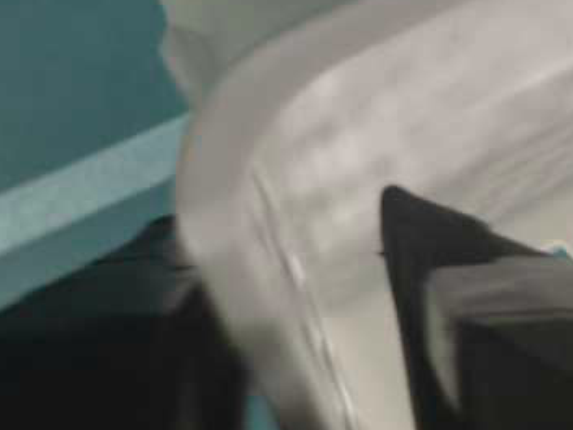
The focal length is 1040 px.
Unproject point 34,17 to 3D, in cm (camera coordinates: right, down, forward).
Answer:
(-4.7, -3.7, 19.4)

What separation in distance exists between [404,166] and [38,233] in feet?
0.26

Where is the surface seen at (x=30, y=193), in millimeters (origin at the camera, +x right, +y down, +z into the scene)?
(-52, -5, 211)

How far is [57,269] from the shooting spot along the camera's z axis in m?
0.22

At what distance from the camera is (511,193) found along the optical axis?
249mm

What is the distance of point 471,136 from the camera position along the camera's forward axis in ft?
0.77

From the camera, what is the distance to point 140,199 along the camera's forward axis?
0.22m

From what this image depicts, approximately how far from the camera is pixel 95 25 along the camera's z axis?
0.20 metres

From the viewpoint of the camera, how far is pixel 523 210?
0.25 m

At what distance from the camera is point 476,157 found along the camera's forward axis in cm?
23.9

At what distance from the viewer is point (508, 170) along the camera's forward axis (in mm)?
245

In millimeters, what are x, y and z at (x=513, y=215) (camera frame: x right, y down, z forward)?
(56, 0, 252)

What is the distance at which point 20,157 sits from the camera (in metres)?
0.21
